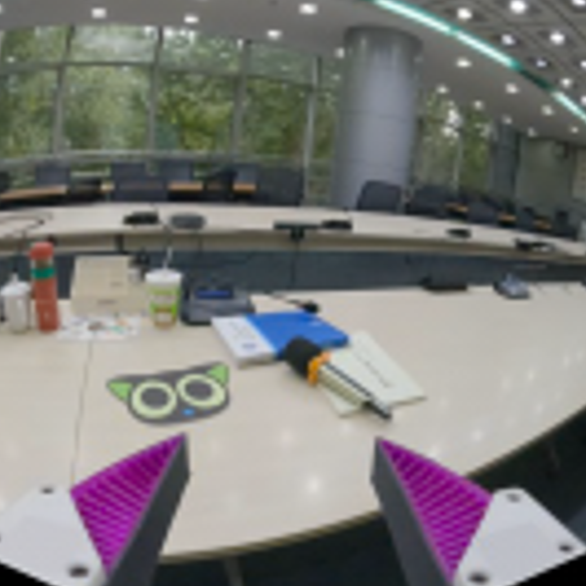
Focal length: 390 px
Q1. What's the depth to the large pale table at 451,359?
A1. 962 mm

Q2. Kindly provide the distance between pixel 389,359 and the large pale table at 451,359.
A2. 209 mm

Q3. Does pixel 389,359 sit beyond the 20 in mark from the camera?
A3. yes

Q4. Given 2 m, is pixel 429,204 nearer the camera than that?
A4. no

